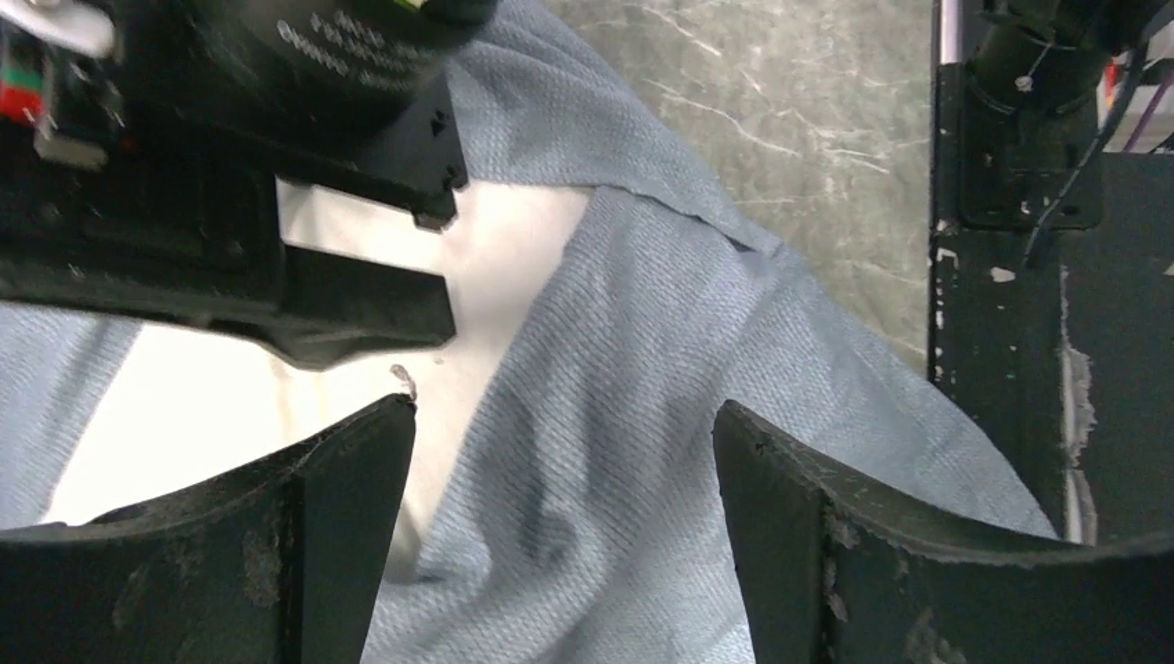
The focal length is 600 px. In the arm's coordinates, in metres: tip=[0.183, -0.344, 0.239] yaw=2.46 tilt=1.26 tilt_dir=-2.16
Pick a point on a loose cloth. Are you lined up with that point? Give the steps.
Loose cloth: at (609, 415)
Spot straight below the gripper: (616, 449)
Offset right in the image: about -0.001 m
Offset up in the image: about 0.011 m
Image right, in the arm's axes = (cos(yaw), sin(yaw)) = (cos(2.46), sin(2.46)) = (-0.777, 0.630)
Image up, in the arm's axes = (-sin(yaw), cos(yaw)) = (-0.630, -0.777)
Move = offset right * image right + offset up * image up = -0.001 * (-0.777, 0.630) + 0.011 * (-0.630, -0.777) = (-0.006, -0.009) m
Goal = tip + move = (0.183, -0.344) + (-0.006, -0.009) = (0.177, -0.353) m
Length of the move = sqrt((-0.006)^2 + (-0.009)^2) = 0.011 m
Lined up (within 0.02 m)? 0.011 < 0.02, so yes
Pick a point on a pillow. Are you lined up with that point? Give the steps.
Pillow: at (249, 401)
Spot straight below the gripper: (616, 449)
Offset right in the image: about -0.128 m
Offset up in the image: about 0.016 m
Image right, in the arm's axes = (cos(yaw), sin(yaw)) = (cos(2.46), sin(2.46)) = (-0.777, 0.630)
Image up, in the arm's axes = (-sin(yaw), cos(yaw)) = (-0.630, -0.777)
Move = offset right * image right + offset up * image up = -0.128 * (-0.777, 0.630) + 0.016 * (-0.630, -0.777) = (0.089, -0.093) m
Goal = tip + move = (0.183, -0.344) + (0.089, -0.093) = (0.272, -0.437) m
Length of the move = sqrt(0.089^2 + (-0.093)^2) = 0.129 m
Lined up (within 0.02 m)? 0.129 >= 0.02, so no
